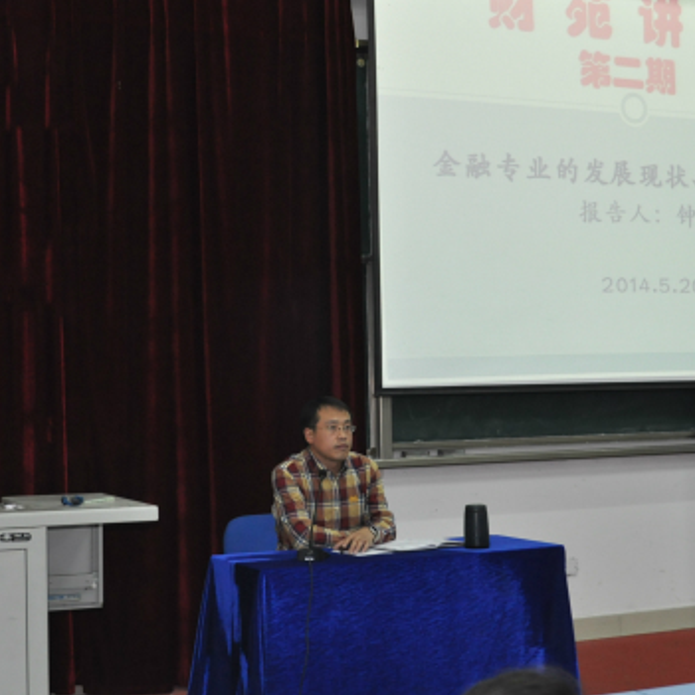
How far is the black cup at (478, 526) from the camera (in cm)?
497.7
